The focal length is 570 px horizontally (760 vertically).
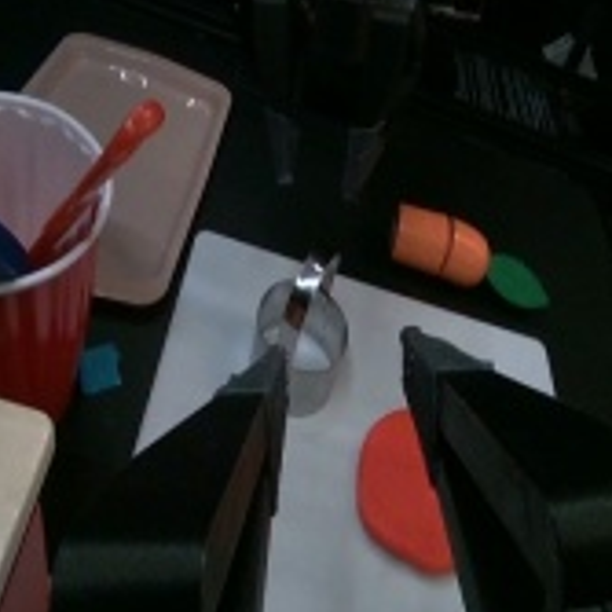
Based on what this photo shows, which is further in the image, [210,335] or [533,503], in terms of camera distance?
[210,335]

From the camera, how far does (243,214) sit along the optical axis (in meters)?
0.45

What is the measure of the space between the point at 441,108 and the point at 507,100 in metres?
0.12

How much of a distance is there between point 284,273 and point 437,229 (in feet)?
0.39

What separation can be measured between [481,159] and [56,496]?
1.476ft

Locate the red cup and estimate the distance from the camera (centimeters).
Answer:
(5,338), 24.5 centimeters

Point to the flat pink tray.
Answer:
(130, 111)

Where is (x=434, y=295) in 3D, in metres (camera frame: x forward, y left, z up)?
(0.441, -0.100, 0.007)

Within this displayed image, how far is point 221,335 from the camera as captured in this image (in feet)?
1.23

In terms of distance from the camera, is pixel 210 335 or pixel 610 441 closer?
pixel 610 441

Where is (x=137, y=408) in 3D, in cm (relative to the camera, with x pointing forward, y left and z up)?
(33.4, 9.6, -4.4)

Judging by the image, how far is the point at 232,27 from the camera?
583 millimetres

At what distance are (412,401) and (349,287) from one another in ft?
0.94

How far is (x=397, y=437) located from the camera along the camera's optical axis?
35.0cm

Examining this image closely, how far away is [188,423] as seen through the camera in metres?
0.10

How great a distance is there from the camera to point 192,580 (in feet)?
0.23

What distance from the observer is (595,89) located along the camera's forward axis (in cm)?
67.9

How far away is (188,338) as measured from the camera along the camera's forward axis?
1.204ft
